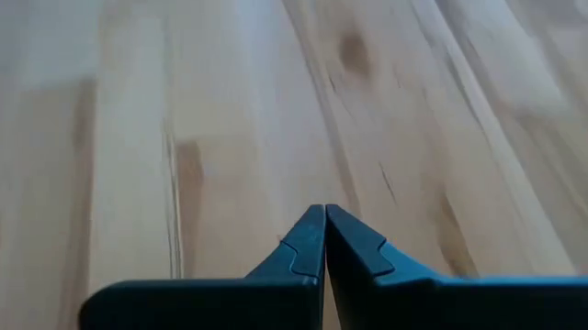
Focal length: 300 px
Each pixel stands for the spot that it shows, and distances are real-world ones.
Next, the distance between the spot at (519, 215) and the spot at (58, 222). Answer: 0.228 m
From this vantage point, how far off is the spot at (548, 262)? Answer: 0.138 m
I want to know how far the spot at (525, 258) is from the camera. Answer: 0.139 m
